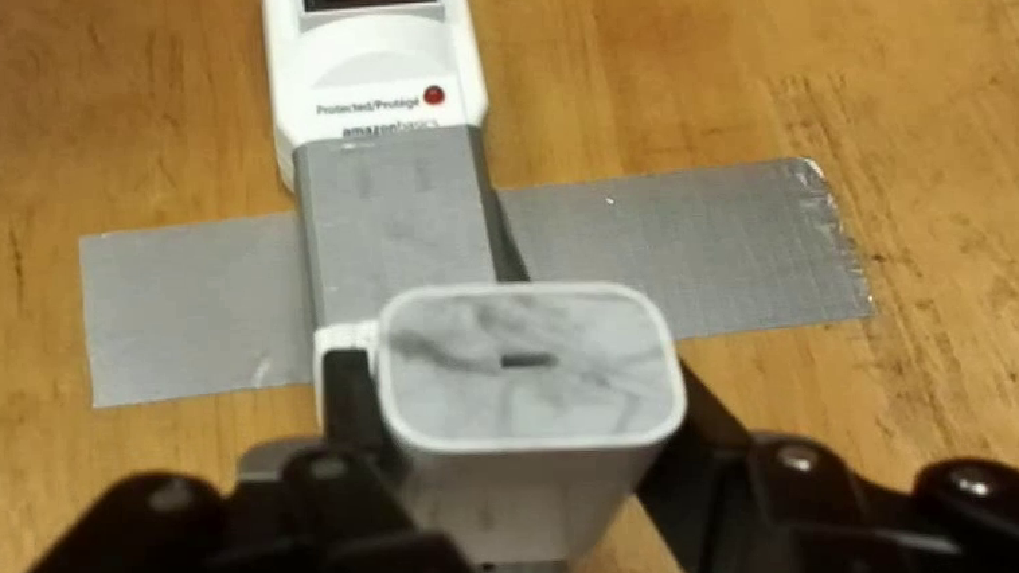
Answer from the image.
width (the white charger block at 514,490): 0.041m
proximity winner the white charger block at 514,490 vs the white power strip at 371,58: the white charger block
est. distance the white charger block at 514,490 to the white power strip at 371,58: 0.126m
